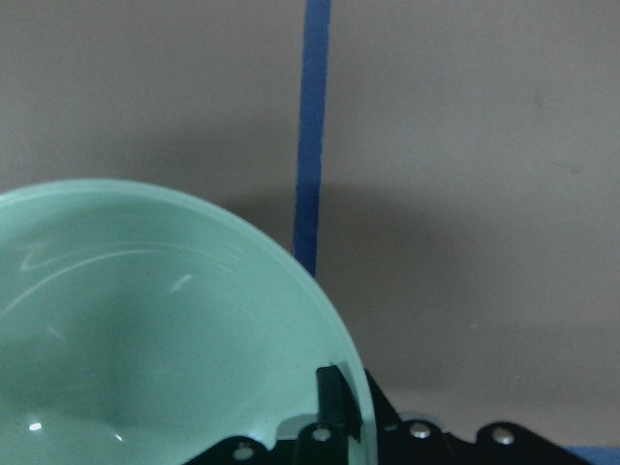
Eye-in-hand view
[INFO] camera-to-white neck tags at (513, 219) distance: No white neck tags visible
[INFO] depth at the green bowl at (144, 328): 6.8 inches
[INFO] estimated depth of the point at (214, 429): 7.0 inches
